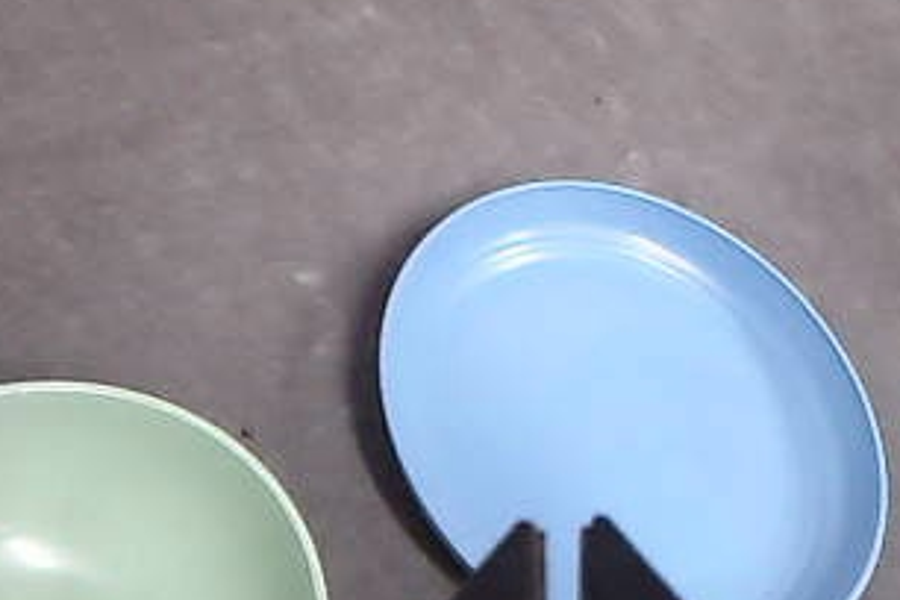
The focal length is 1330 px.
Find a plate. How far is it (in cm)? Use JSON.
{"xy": [592, 354], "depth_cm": 50.6}
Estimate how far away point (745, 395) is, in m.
0.524
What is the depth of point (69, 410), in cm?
37.7
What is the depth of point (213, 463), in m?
0.383
